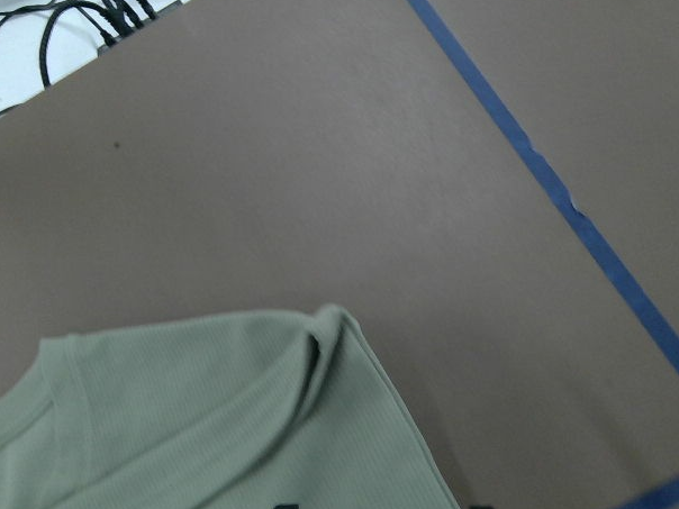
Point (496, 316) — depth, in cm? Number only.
26.4
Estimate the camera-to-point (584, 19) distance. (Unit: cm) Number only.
29.7
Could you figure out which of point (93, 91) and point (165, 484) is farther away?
point (93, 91)
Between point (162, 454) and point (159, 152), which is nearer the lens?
point (162, 454)
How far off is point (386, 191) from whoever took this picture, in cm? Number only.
29.6
